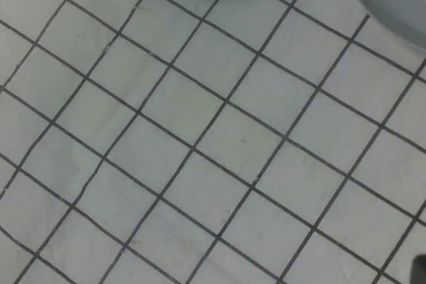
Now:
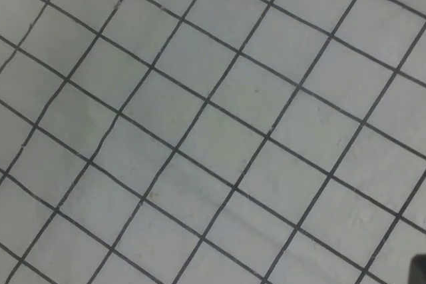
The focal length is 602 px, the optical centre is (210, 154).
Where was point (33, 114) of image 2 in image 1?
[17, 156]
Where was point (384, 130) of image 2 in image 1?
[368, 184]
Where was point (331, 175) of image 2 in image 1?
[314, 228]
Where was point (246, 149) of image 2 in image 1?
[231, 198]
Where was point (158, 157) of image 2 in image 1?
[141, 204]
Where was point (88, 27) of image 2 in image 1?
[75, 70]
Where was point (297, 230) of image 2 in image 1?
[280, 283]
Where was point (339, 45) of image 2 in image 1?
[326, 97]
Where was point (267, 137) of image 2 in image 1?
[252, 187]
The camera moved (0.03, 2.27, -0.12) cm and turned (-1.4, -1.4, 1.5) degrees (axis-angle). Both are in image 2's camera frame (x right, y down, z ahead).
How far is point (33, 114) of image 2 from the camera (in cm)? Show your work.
In image 1: (17, 156)
Lens distortion: small
Corrected for the turn = (17, 156) rotated by (1.4, 1.4, -1.5) degrees = (33, 146)
Shift in y = 146 - 114 = 32 px
Pixels from centre = 146 - 154 = -8 px
Depth = (focal length × move down - pixels from centre × move ahead) / shift = (602 × 2.27 - (-8) × (-0.12)) / 32 = (1366.54 - 0.96) / 32 = 1365.58 / 32 = 42.7 cm
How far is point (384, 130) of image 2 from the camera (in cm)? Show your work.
In image 1: (368, 184)
Lens distortion: small
Corrected for the turn = (368, 184) rotated by (1.4, 1.4, -1.5) degrees = (384, 165)
Shift in y = 165 - 130 = 35 px
Pixels from centre = 165 - 154 = 11 px
Depth = (focal length × move down - pixels from centre × move ahead) / shift = (602 × 2.27 - 11 × (-0.12)) / 35 = (1366.54 - (-1.32)) / 35 = 1367.86 / 35 = 39.1 cm
